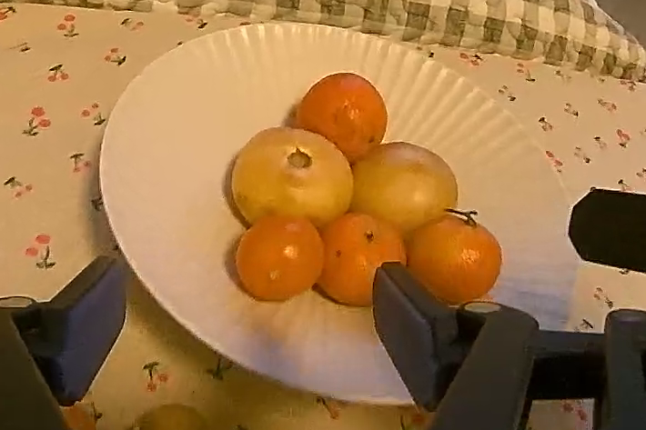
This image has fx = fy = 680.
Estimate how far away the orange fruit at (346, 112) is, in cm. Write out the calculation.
True size ≈ 4.0 cm
Edges: (310, 89), (383, 137)
Size in the image = √((383 - 310)² + (137 - 89)²) = 87 px
Distance = focal length · true size / size in the image = 680 · 4.0 / 87 = 31.3 cm
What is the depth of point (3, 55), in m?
0.35
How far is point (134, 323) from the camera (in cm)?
25.6
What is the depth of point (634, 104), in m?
0.46
